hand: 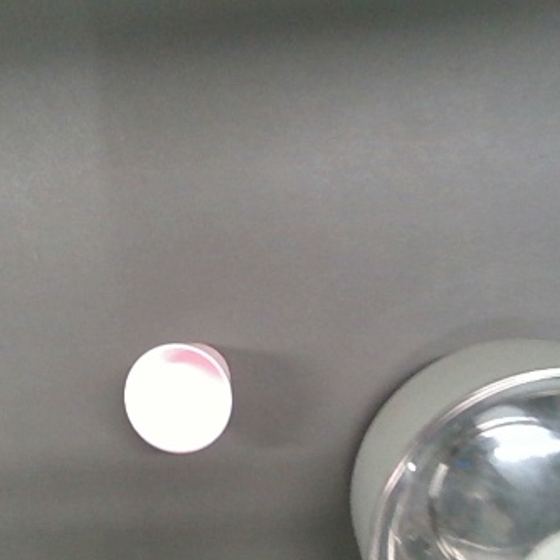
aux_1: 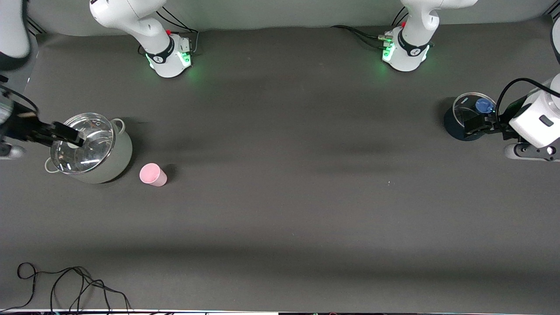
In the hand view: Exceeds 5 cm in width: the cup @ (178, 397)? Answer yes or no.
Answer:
yes
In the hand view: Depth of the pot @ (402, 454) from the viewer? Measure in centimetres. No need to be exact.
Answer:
41
